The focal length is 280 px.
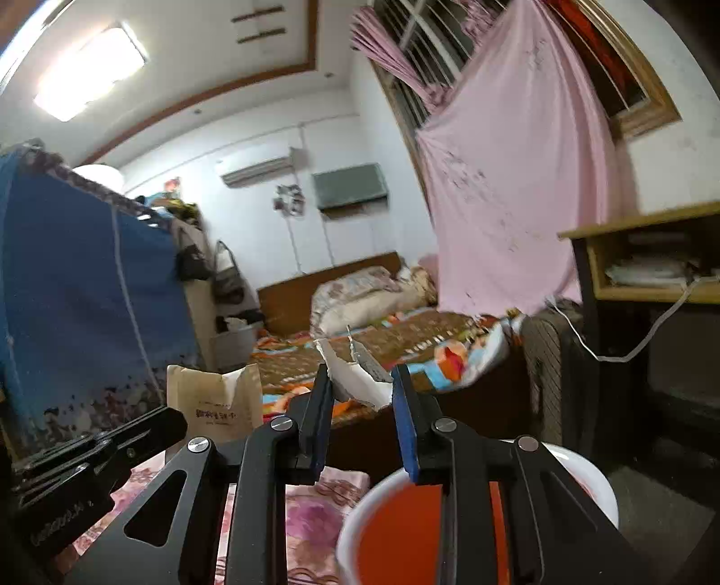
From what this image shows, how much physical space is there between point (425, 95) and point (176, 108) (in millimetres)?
2667

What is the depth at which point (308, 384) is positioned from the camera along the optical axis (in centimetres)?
102.3

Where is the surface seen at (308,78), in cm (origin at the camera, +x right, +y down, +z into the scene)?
(-54.2, -249.5, 234.4)

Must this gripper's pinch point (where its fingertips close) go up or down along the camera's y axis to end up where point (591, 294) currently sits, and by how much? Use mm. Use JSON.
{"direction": "up", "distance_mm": 49}

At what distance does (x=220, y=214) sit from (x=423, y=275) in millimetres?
2101

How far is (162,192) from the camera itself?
7.963ft

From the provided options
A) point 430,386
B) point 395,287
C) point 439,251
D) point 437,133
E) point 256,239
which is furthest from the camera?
point 256,239

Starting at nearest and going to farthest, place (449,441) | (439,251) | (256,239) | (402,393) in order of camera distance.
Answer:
(449,441), (402,393), (439,251), (256,239)

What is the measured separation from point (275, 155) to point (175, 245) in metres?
1.360

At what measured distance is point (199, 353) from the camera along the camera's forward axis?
1760 millimetres

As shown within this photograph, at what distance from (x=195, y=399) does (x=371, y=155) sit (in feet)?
10.017

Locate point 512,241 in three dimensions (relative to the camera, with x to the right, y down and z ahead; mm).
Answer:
(697, -264, 1083)

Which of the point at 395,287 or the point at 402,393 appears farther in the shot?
the point at 395,287

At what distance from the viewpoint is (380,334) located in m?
1.628

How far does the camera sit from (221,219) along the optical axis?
2.534m

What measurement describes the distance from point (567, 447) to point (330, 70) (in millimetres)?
3580

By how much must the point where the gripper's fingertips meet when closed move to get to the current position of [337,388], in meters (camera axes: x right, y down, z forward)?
(-0.009, 0.001, -0.017)

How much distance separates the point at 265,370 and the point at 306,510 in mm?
1316

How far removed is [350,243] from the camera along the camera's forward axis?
106.06 inches

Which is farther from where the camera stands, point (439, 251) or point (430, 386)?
point (439, 251)

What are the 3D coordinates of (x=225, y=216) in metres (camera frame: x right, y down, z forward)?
(-1.354, -0.867, 2.539)

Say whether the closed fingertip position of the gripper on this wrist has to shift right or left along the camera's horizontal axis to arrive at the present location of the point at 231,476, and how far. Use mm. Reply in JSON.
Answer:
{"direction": "left", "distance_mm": 38}

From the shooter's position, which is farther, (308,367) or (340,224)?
(340,224)

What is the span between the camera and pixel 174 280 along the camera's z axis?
1654mm

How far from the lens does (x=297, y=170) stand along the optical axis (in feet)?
8.584

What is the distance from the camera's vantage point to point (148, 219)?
55.75 inches

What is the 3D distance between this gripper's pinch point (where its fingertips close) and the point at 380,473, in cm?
67.5
